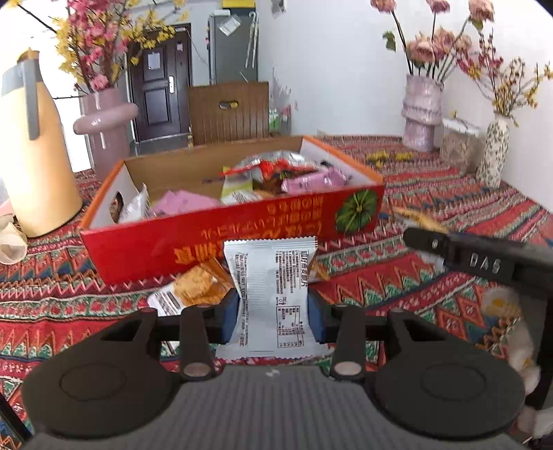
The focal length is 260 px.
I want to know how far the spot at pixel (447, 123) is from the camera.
Roughly 53.5 centimetres.
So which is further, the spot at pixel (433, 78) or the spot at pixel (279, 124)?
The spot at pixel (279, 124) is further away.
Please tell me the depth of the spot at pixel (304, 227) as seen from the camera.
Approximately 26.3 centimetres.
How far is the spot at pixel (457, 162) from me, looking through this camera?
The depth is 54.5 centimetres.
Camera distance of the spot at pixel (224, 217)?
22.4 centimetres, roughly.
